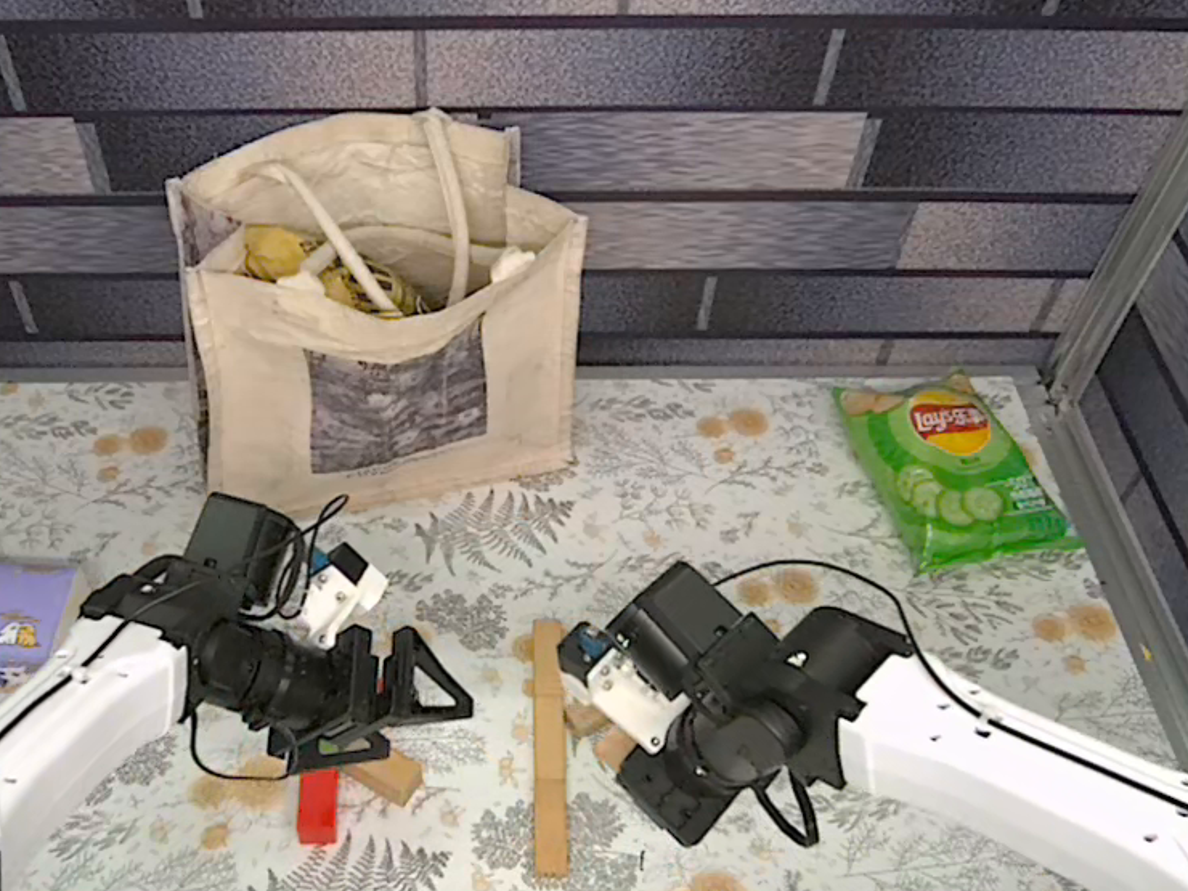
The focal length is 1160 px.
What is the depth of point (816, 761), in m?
0.592
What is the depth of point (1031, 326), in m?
1.242
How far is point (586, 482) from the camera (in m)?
1.153
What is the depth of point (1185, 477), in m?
1.079
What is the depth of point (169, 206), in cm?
96.4
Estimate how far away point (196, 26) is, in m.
0.977
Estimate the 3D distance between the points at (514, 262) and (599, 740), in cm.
39.9
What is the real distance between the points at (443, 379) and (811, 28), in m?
0.431
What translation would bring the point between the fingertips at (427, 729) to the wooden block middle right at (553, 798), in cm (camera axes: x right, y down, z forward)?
9.8, 7.7, 10.3
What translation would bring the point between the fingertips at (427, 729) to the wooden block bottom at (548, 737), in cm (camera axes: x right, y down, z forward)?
9.7, 3.5, 13.2
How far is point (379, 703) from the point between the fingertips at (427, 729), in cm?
9.9
